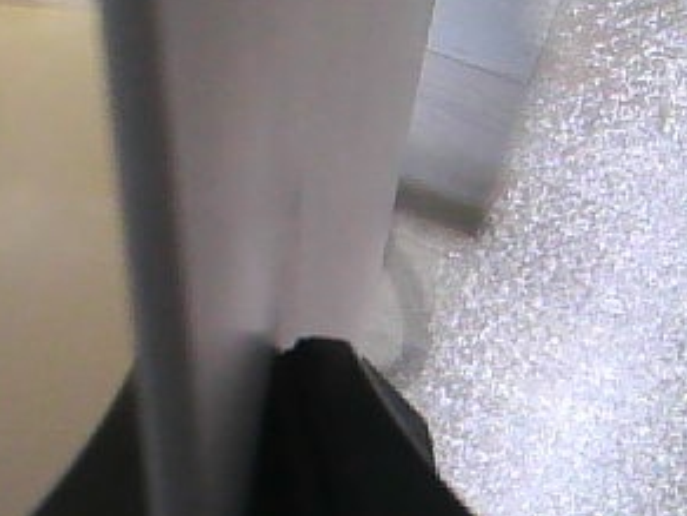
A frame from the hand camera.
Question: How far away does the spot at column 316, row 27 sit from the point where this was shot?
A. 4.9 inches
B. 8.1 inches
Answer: A.

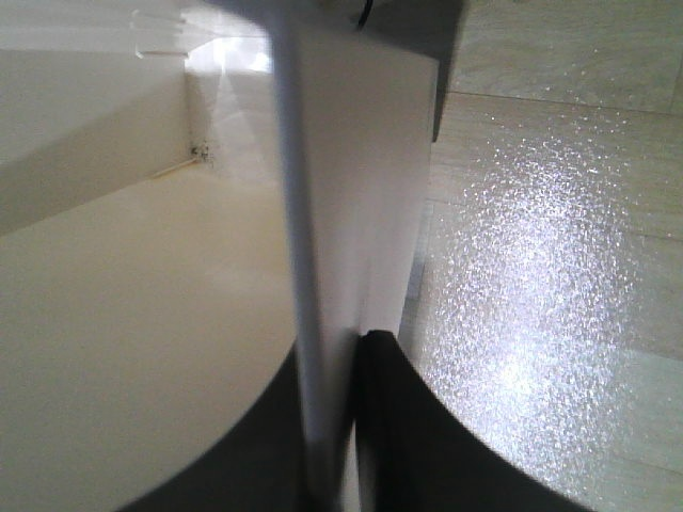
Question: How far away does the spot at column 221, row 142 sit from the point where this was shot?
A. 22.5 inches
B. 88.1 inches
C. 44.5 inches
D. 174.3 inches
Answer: A.

